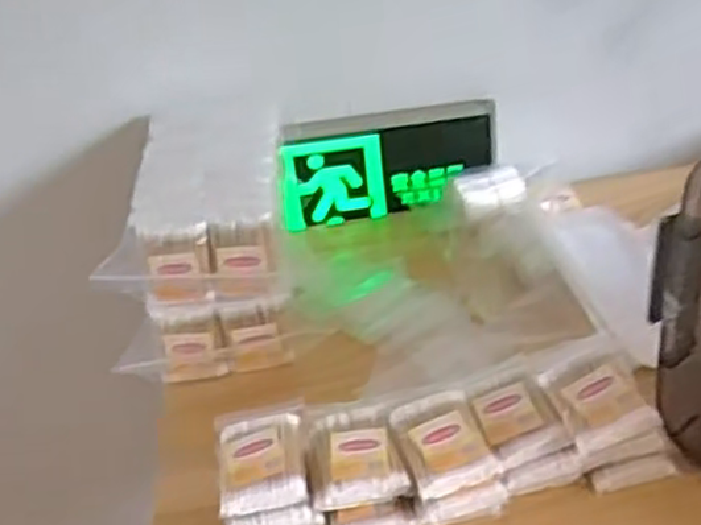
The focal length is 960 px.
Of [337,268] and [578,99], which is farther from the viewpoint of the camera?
[578,99]

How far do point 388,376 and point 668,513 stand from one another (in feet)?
0.84

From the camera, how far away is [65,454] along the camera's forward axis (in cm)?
178.4

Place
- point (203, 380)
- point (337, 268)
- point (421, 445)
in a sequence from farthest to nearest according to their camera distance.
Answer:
1. point (337, 268)
2. point (203, 380)
3. point (421, 445)

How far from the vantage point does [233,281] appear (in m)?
0.80

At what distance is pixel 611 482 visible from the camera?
690 mm

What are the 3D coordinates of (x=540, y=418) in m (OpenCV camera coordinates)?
(0.133, 0.109, 0.669)

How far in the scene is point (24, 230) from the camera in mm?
1789

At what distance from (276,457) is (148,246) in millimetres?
207

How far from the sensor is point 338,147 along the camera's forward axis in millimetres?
978

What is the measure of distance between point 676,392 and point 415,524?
0.22 meters

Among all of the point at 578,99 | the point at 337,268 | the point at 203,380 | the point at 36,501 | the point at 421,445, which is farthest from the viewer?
the point at 36,501

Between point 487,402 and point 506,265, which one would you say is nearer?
point 487,402

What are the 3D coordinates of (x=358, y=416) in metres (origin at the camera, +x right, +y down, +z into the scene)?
(0.006, 0.111, 0.694)

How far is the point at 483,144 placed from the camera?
3.205ft

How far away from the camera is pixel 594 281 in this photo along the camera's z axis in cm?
84.7

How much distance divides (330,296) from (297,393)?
10.4 cm

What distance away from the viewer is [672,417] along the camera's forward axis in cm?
71.6

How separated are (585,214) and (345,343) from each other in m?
0.29

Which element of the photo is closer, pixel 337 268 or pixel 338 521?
pixel 338 521

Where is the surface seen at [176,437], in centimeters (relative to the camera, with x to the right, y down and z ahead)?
(-14.5, 14.6, 81.0)

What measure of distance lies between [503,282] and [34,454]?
1198mm

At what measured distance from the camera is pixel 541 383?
68.7cm
